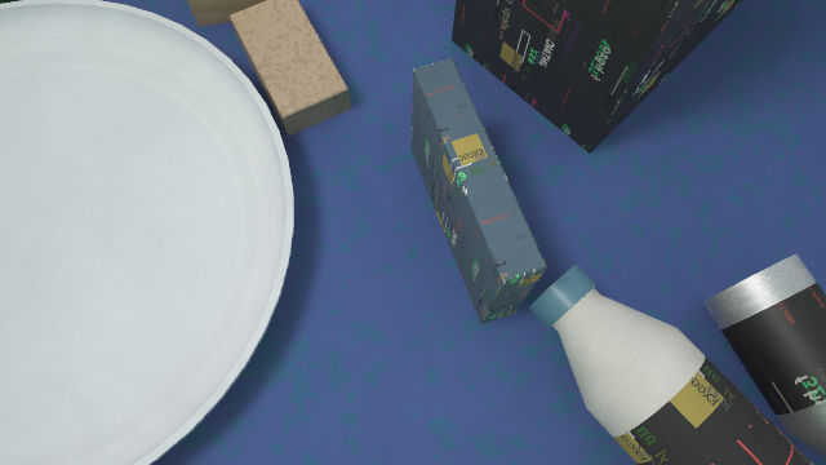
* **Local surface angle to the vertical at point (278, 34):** 90°
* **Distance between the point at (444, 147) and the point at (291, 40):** 13.3 centimetres
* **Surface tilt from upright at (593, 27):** 0°
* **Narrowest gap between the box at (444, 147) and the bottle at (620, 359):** 0.4 centimetres
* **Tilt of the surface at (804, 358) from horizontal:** 31°
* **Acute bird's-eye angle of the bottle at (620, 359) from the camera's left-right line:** 50°
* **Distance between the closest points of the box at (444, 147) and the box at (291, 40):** 4.2 centimetres
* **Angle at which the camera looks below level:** 70°
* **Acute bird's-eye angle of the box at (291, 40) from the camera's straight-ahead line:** 30°
